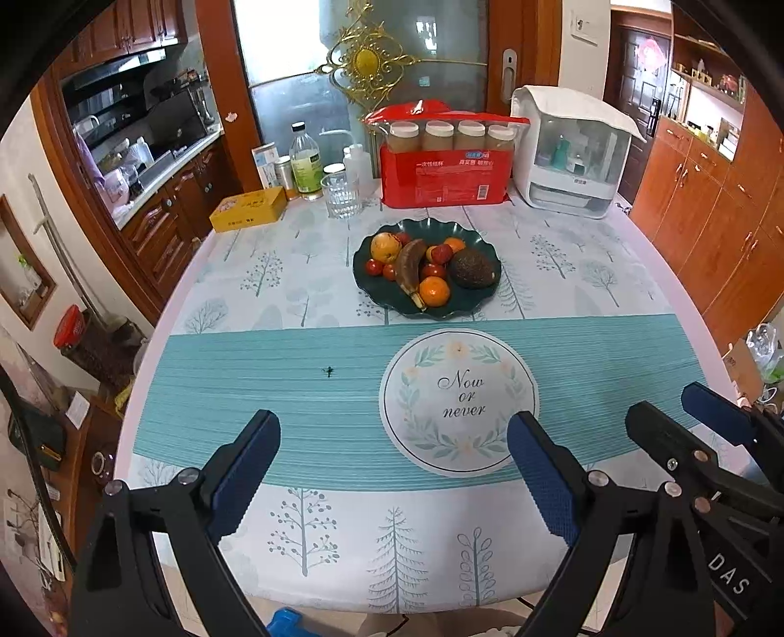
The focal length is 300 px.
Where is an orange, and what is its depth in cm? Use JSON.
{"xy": [434, 290], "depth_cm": 42.1}
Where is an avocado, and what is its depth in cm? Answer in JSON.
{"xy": [472, 270], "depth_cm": 42.0}
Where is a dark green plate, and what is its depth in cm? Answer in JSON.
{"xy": [382, 290], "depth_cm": 46.0}
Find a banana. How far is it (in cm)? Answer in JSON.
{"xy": [406, 264], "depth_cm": 43.2}
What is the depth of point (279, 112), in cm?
58.8
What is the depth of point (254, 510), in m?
0.283
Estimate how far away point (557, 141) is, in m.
0.479
